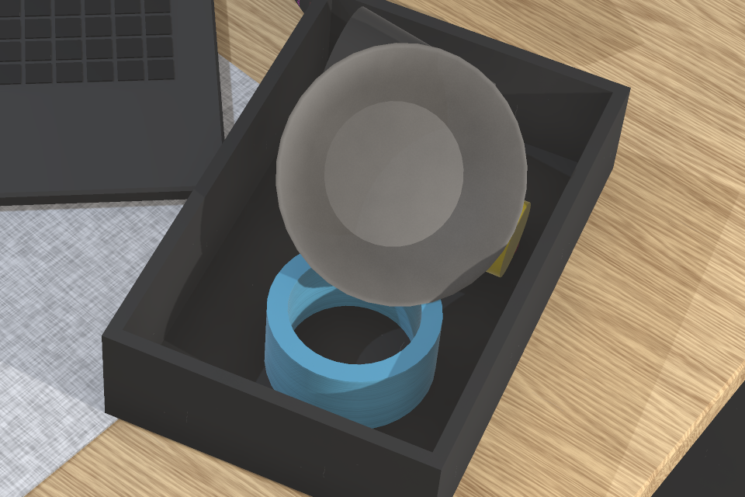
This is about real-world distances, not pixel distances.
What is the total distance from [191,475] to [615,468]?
0.24 metres

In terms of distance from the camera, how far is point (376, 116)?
4.532ft

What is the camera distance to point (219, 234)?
1444mm

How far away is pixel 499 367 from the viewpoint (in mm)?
1353

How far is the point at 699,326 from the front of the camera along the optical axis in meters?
1.45

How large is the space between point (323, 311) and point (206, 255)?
0.08 m

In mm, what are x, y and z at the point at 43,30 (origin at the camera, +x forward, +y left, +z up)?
(1541, 208, 138)

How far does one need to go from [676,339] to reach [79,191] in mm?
367

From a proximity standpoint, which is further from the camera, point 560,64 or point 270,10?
point 270,10

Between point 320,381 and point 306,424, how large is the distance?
0.05 metres

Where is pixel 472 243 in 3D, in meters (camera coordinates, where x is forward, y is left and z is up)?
(1.392, -0.057, 0.003)

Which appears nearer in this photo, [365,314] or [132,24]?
[365,314]

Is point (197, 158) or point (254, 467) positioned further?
point (197, 158)

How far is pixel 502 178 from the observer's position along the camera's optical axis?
54.87 inches

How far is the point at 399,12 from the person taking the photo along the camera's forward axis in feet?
4.87

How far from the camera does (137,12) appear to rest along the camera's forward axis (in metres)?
1.55

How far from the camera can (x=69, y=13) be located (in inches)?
61.07
